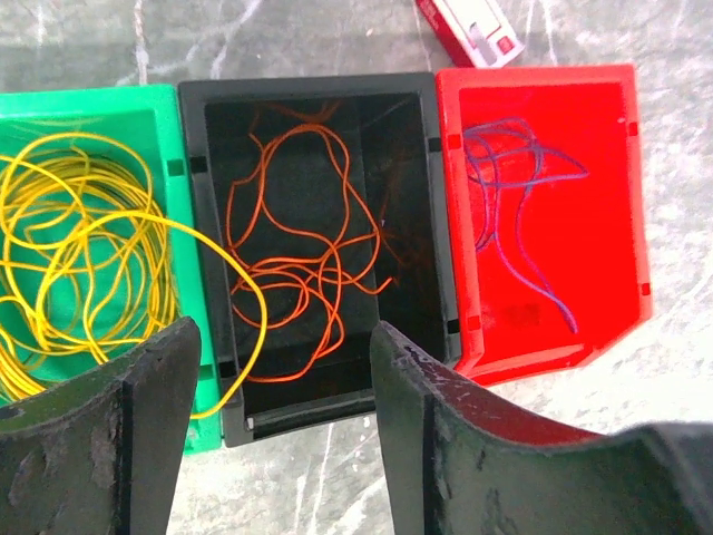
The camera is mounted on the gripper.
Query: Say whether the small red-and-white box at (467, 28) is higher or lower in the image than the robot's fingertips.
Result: In the image, the small red-and-white box at (467, 28) appears higher than the robot's fingertips.
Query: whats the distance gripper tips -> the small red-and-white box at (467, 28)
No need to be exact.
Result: About 251 mm from the small red-and-white box at (467, 28).
